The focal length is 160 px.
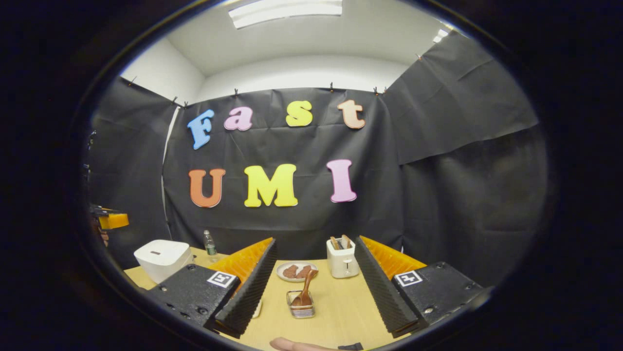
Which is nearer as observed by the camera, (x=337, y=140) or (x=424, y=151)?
(x=424, y=151)

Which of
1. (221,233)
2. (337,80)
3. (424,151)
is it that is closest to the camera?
(424,151)

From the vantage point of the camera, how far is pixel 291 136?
3.482ft

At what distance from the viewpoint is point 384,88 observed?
121.9 centimetres

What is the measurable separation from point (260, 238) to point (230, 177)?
1.667ft

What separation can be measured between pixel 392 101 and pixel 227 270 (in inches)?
57.64

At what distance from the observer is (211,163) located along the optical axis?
0.972m

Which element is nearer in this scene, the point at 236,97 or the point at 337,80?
the point at 236,97

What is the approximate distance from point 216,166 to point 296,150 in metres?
0.605

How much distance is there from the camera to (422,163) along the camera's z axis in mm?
795

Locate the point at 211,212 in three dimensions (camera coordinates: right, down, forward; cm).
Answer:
(-72.0, 27.8, 91.1)

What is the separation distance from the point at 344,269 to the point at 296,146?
89.2 centimetres

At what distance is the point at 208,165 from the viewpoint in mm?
968

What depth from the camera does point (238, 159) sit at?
100.6 cm

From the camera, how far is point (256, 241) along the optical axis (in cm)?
91.9

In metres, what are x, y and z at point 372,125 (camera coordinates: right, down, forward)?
(0.457, -0.463, 1.067)

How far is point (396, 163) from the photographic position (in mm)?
1021

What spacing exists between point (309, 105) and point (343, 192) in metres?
0.809

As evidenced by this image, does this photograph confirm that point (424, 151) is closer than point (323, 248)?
Yes

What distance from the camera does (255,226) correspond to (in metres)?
0.937

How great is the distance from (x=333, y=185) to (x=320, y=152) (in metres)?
0.263

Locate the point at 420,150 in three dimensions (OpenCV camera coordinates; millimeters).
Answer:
(680, -201, 801)

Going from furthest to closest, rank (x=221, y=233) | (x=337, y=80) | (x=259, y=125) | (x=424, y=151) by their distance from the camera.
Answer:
(x=337, y=80)
(x=259, y=125)
(x=221, y=233)
(x=424, y=151)
